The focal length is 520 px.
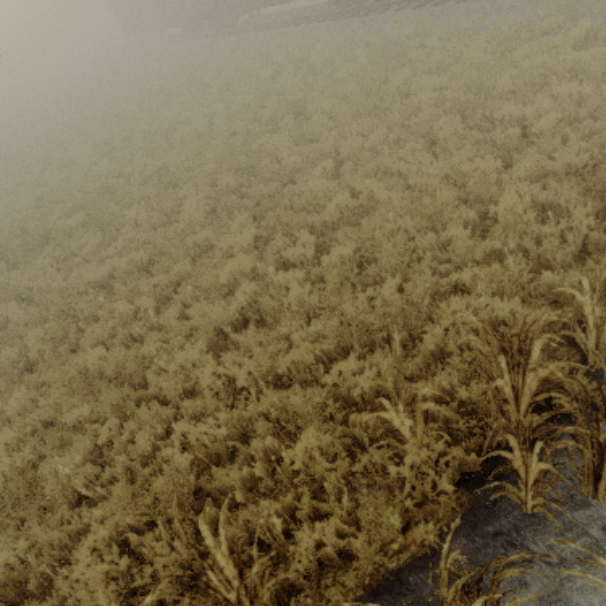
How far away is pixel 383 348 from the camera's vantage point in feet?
22.6

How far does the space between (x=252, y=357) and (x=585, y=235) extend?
4.65 metres

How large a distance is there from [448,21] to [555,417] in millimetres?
14389

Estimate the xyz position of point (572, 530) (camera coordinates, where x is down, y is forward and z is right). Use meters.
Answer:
(1.94, 4.50, 2.27)

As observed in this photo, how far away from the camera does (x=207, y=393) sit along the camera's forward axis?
21.5 ft

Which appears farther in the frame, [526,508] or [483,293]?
[483,293]

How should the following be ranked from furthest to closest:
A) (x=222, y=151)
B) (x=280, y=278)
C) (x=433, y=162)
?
(x=222, y=151) → (x=433, y=162) → (x=280, y=278)

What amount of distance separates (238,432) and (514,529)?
123 inches

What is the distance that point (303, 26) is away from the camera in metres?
24.1

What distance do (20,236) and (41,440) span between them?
1120 cm

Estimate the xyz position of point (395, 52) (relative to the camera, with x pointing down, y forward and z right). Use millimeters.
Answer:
(-7466, 16067, 2685)

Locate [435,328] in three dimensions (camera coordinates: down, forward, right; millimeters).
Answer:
(334, 6597, 1630)

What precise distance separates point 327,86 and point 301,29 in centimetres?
923

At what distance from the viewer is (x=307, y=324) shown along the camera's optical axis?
760 cm

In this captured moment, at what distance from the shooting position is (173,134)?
18.5m

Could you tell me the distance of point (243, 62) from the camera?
25.3 meters

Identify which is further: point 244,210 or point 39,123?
point 39,123

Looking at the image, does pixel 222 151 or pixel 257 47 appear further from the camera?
pixel 257 47

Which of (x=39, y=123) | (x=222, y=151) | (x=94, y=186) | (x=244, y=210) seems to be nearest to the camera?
(x=244, y=210)

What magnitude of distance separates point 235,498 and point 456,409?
2646mm

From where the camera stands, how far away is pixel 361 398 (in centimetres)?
634
